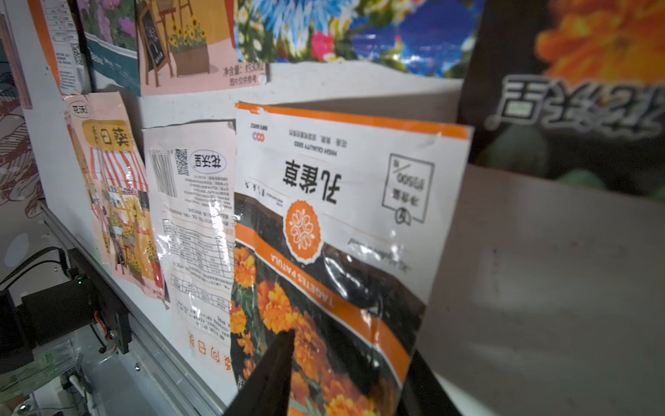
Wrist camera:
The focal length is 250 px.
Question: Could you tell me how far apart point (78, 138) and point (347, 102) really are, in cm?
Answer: approx. 31.3 cm

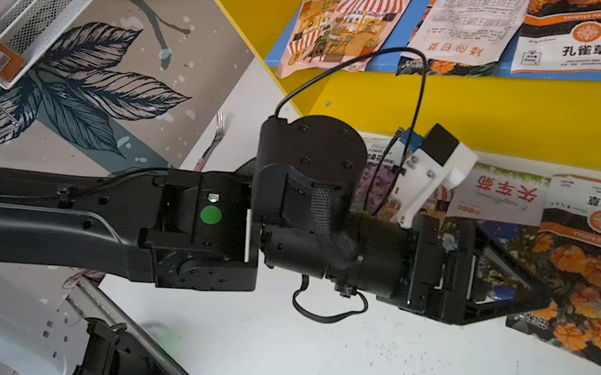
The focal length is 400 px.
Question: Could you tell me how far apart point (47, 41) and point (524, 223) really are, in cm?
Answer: approx. 69.5 cm

